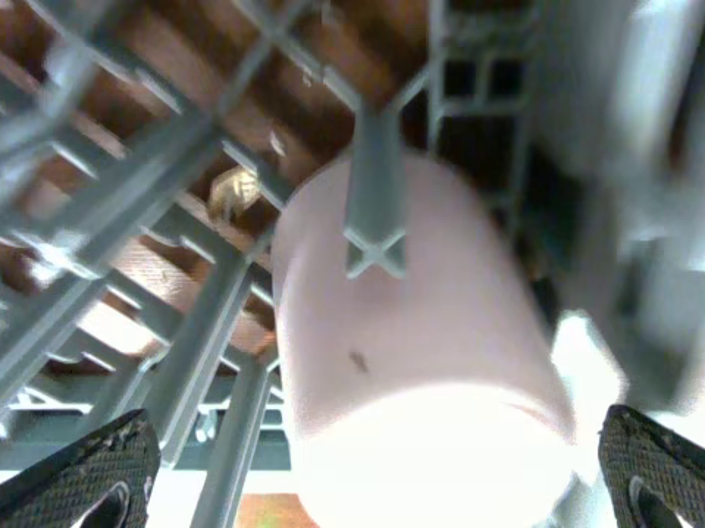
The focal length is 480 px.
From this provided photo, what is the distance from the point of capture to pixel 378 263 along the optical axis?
8.0cm

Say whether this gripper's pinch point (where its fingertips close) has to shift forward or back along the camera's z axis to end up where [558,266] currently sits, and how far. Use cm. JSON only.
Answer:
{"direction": "forward", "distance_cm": 2.8}

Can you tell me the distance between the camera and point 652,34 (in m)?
0.081

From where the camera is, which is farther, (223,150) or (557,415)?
(223,150)

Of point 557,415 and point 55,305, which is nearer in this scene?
point 557,415

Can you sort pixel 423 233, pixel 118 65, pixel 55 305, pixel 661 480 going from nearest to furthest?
pixel 661 480 < pixel 423 233 < pixel 118 65 < pixel 55 305

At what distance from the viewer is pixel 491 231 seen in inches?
4.84

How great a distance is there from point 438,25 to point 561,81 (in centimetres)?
4.0

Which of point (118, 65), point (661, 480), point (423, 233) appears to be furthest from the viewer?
point (118, 65)

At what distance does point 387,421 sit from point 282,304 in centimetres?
5.0

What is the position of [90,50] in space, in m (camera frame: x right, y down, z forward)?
(-0.072, -0.059, 0.136)

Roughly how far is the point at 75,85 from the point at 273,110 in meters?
0.061

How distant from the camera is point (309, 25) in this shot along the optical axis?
0.461ft

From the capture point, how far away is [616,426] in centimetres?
8.6

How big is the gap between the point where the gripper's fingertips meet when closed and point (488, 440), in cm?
2.3

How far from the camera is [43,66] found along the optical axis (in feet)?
0.509

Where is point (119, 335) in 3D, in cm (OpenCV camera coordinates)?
(-9.9, 3.0, 20.9)

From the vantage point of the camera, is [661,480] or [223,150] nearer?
[661,480]

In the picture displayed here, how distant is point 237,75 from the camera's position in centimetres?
15.0

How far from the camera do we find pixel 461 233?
109 millimetres

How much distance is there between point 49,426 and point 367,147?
0.209 meters

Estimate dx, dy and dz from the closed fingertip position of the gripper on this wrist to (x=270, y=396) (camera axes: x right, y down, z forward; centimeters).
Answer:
(-4.0, 2.3, 11.2)

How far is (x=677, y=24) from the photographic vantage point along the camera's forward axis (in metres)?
0.077

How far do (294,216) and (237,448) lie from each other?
8.9cm

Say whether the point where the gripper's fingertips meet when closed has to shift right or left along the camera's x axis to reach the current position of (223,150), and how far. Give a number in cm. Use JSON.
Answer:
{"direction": "left", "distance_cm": 4.6}

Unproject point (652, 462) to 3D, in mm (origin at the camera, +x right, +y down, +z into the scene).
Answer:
(49, 33, 74)
